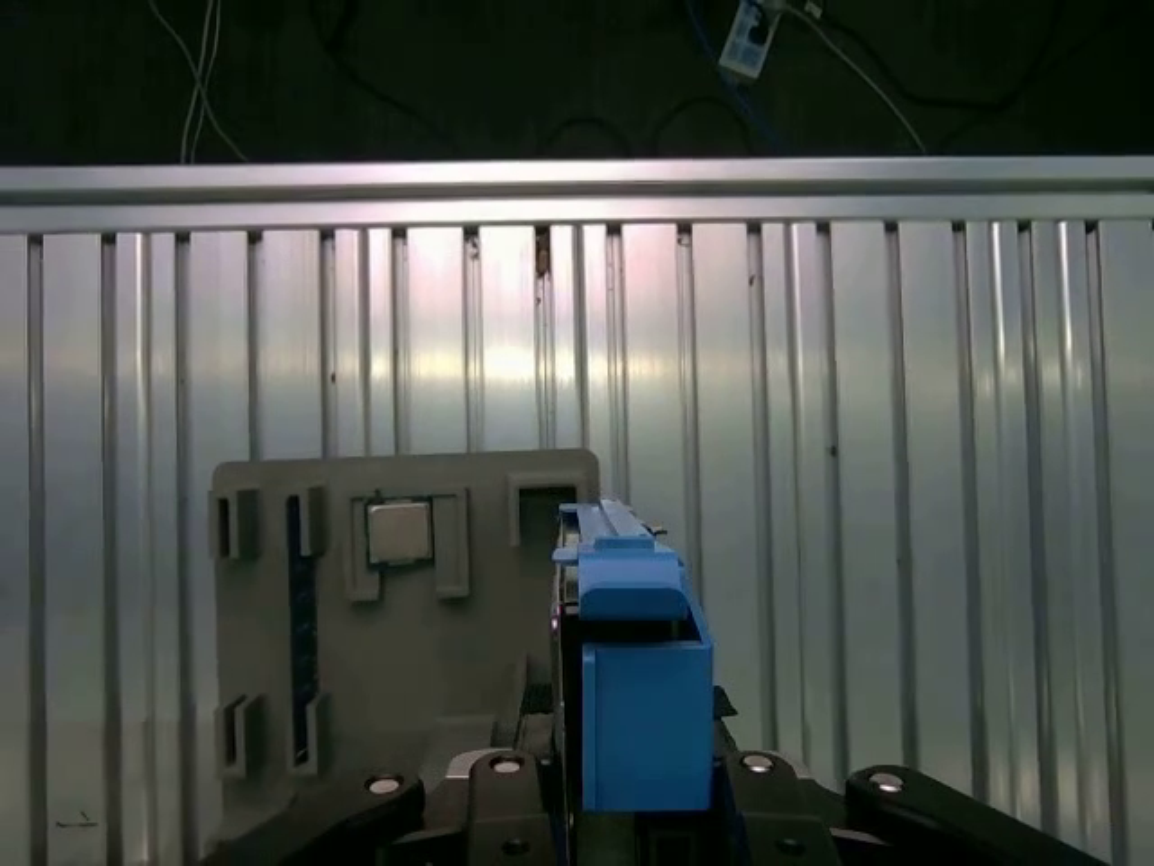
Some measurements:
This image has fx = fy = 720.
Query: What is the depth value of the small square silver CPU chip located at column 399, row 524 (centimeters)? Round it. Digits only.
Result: 38
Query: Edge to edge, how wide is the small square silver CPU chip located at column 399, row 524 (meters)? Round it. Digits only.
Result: 0.03
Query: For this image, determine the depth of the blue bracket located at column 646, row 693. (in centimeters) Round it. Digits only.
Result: 11
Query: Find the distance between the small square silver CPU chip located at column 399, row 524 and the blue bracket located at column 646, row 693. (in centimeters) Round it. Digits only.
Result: 28
